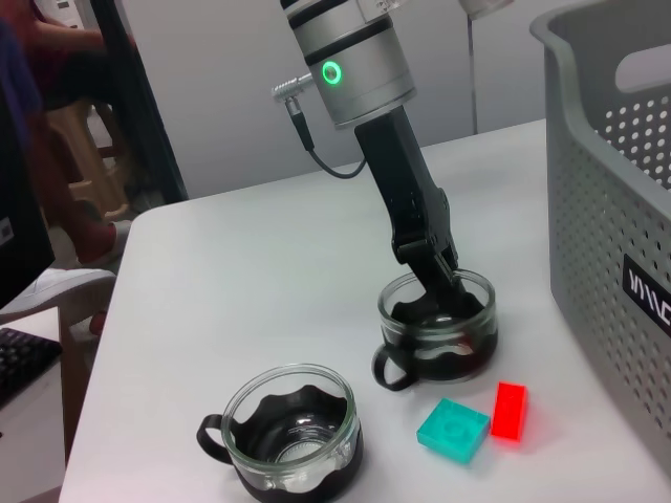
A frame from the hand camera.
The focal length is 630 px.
### Pushing the cup handle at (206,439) over toward the blue block at (455,430): right or left, camera view?
Right

### Supposing the image were spun a quarter turn four times, would the blue block at (455,430) lie to the right or left of the cup handle?
Right

